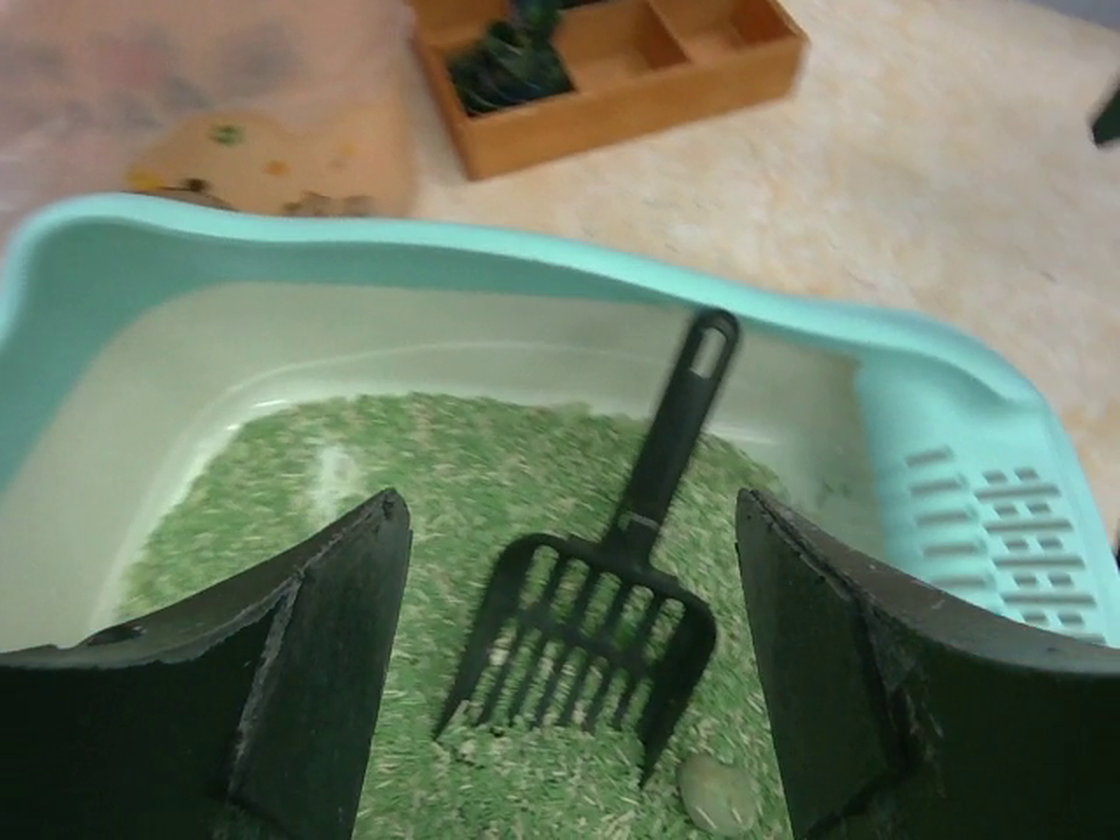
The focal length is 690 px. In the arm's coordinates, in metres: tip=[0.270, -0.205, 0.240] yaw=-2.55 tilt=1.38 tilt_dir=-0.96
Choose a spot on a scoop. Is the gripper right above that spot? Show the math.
Scoop: at (602, 618)
Spot straight below the gripper: (603, 665)
Error right in the picture ~ 0.000 m
Error up in the picture ~ 0.019 m
Picture right, in the arm's axes = (cos(yaw), sin(yaw)) = (cos(-2.55), sin(-2.55)) = (-0.830, -0.558)
Picture up, in the arm's axes = (-sin(yaw), cos(yaw)) = (0.558, -0.830)
Move = error right * picture right + error up * picture up = 0.000 * (-0.830, -0.558) + 0.019 * (0.558, -0.830) = (0.011, -0.016) m
Goal = tip + move = (0.270, -0.205) + (0.011, -0.016) = (0.281, -0.221) m
Distance to move = sqrt(0.011**2 + (-0.016)**2) = 0.019 m
Lined up (within 0.02 m)? 0.019 < 0.02, so yes
